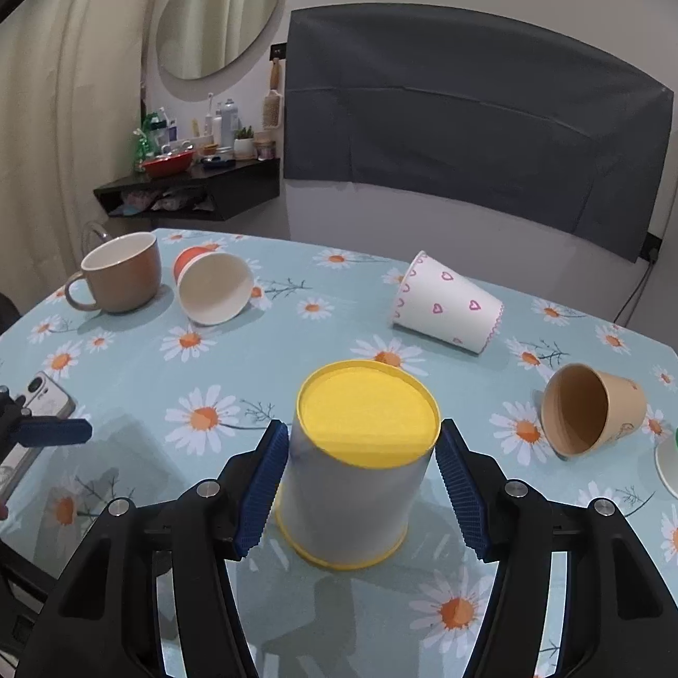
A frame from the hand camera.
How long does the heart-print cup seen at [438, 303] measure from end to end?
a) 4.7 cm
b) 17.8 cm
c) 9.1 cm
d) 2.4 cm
c
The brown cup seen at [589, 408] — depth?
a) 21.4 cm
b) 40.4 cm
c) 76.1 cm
a
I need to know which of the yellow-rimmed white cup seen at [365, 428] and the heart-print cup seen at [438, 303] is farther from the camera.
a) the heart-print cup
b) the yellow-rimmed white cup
a
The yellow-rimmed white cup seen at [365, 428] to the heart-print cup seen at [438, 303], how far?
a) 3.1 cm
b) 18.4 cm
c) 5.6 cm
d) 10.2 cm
b
